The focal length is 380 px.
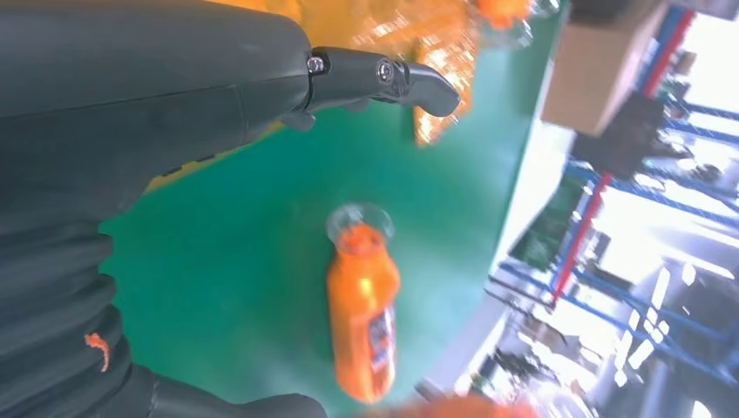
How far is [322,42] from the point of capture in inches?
10.38

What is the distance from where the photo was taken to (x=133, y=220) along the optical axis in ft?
0.69

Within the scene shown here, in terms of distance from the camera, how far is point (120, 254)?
0.697 ft

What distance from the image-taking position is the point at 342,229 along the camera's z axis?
0.37 meters

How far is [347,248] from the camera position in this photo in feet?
1.20
